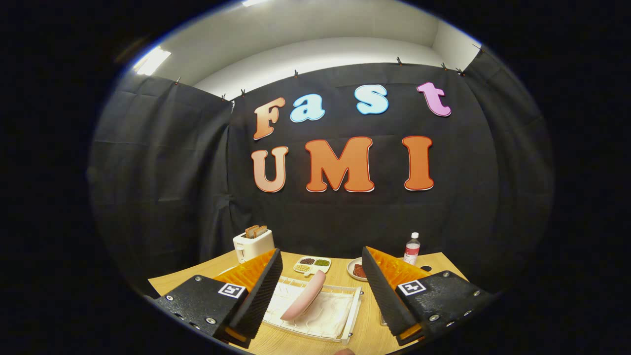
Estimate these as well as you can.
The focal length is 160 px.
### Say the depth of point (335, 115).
0.809m

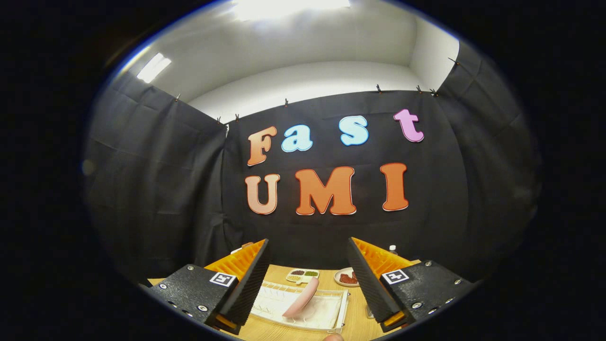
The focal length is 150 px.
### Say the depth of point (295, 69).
1.465m

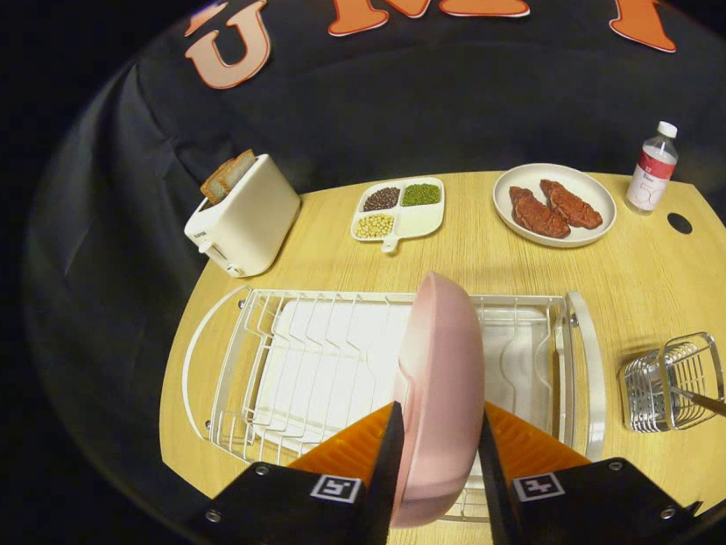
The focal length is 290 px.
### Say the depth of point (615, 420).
0.168m

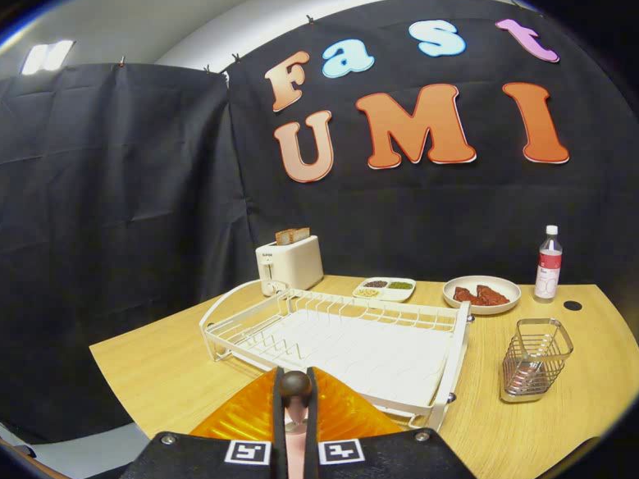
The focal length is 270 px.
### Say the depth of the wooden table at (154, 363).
0.386m

